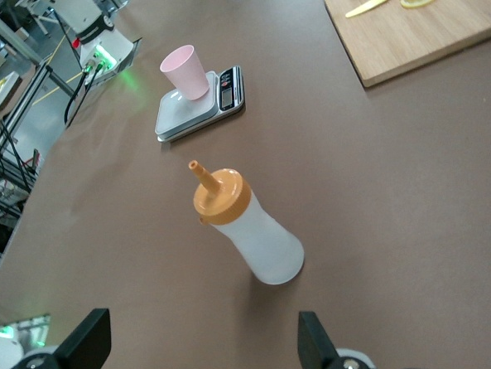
<question>Question for the scene: gripper goes 200 mm ahead in its facing direction — is the bottle located at column 224, row 201 still beyond it?
1. Yes
2. No</question>
<answer>2.</answer>
<question>Question for the scene: gripper goes 200 mm ahead in its facing direction — is the orange nozzle located at column 210, row 182 still beyond it?
1. Yes
2. No</question>
<answer>2.</answer>
<question>What planar nudge makes the fingers point straight at the bottle located at column 224, row 201?
1. right 9 mm and down 47 mm
2. right 9 mm and up 47 mm</question>
<answer>2.</answer>
